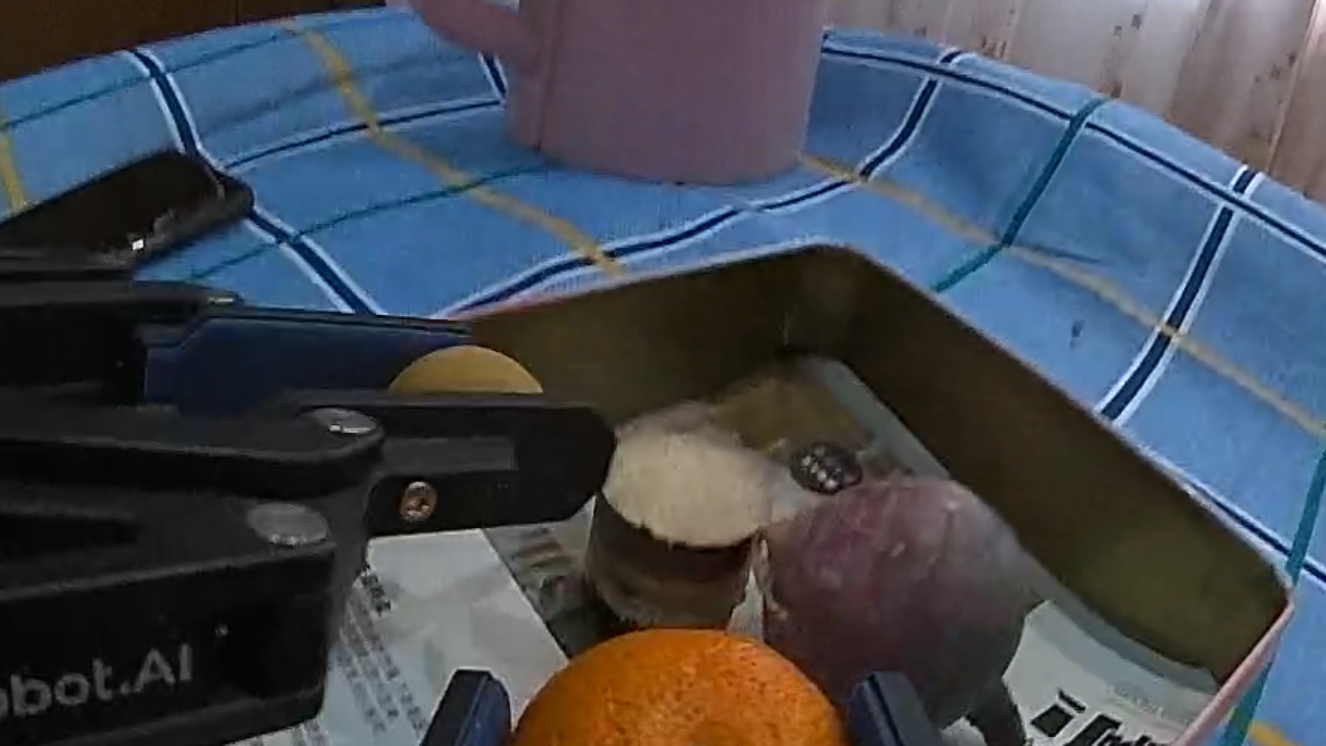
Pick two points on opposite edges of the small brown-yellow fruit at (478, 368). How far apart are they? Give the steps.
True size ≈ 1.9 cm
Opposite edges: (404, 369), (525, 368)
Size in pixels = √((525 - 404)² + (369 - 368)²) = 121 px
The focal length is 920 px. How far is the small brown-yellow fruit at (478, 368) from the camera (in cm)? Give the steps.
Depth = focal length · true size / size in pixels = 920 · 1.9 / 121 = 14.4 cm
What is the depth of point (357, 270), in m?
0.27
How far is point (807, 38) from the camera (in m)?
0.36
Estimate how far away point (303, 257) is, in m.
0.28
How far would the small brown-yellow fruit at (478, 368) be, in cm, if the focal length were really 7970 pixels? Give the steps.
Depth = focal length · true size / size in pixels = 7970 · 1.9 / 121 = 125.1 cm
